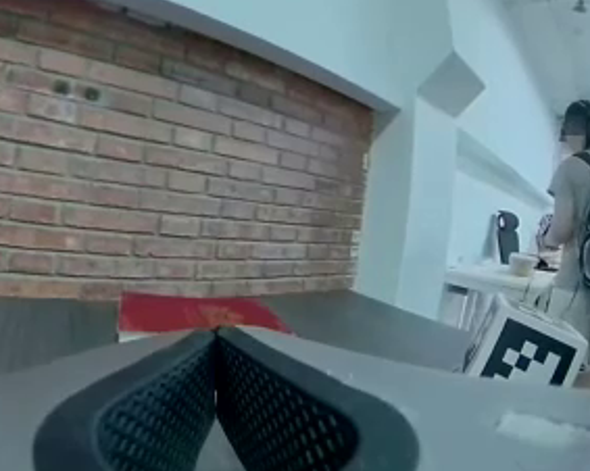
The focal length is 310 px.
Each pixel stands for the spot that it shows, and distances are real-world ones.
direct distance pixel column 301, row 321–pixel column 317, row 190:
547 mm.
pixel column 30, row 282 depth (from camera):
582 mm.
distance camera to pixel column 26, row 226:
553 mm.
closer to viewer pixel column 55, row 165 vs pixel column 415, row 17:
Pixel column 55, row 165.
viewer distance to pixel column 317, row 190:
1163 mm.
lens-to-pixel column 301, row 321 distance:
759 mm.
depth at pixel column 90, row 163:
626 mm.
